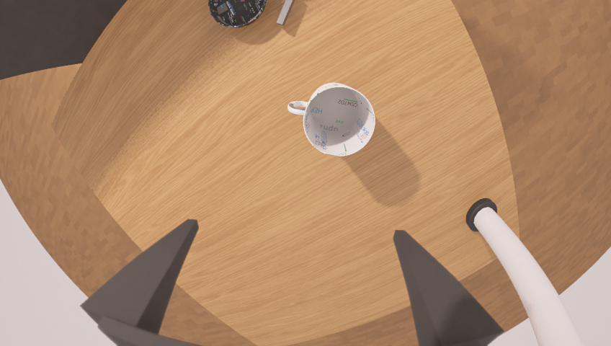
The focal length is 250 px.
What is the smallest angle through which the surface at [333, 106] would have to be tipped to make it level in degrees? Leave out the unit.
0
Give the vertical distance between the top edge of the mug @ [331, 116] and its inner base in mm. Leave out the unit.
122
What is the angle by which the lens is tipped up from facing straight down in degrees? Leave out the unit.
24
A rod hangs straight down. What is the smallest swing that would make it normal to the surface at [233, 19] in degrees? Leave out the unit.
0
